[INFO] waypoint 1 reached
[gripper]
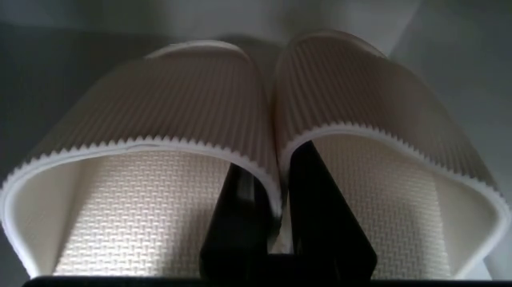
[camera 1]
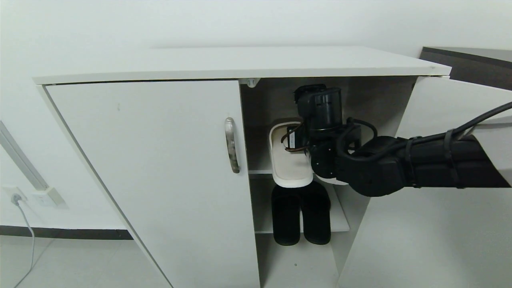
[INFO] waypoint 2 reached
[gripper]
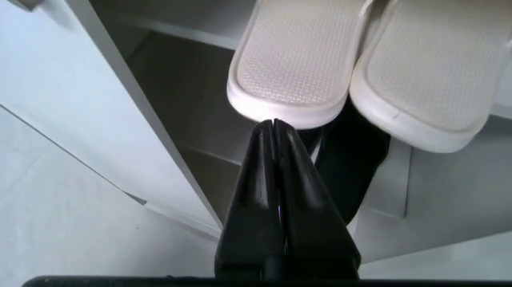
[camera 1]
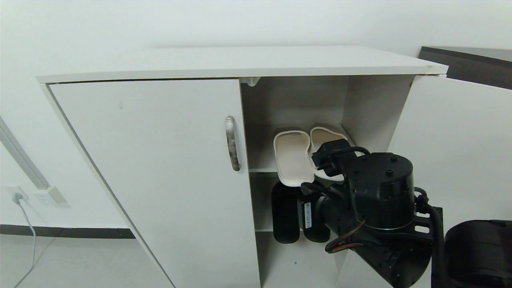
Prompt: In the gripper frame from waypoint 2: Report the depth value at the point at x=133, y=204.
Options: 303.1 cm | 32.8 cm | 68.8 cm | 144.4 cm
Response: 68.8 cm

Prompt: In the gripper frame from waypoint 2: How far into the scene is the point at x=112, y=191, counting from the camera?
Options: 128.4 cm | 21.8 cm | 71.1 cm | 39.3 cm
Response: 71.1 cm

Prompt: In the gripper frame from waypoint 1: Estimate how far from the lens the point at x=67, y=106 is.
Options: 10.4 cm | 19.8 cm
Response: 19.8 cm

